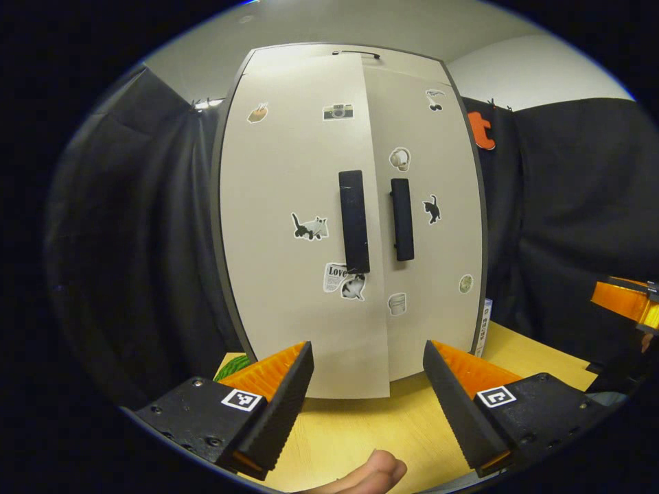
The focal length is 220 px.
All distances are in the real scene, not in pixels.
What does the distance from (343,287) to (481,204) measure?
364 mm

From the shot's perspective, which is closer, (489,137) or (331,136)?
(331,136)

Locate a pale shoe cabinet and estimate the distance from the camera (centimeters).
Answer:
(345, 227), 25.2 centimeters

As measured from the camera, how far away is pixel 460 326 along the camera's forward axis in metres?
0.41

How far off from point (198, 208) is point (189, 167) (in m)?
0.21

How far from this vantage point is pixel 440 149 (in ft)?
1.13

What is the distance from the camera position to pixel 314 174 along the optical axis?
10.29 inches

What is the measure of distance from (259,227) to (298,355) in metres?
0.20

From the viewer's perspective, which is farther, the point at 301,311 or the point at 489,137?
the point at 489,137

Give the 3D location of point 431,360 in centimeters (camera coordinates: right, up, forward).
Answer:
(6.3, -8.5, 11.3)

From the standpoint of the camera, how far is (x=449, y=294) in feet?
1.27

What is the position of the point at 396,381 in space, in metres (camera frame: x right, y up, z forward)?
(0.161, -0.412, 0.463)

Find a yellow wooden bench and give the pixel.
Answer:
(407, 425)

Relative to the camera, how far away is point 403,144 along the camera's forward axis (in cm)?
32.9

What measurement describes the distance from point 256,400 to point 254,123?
0.34 meters

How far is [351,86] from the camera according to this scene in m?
0.24

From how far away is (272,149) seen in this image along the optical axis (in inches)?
10.24

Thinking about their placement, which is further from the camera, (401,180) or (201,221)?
(201,221)

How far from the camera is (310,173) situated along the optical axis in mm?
261
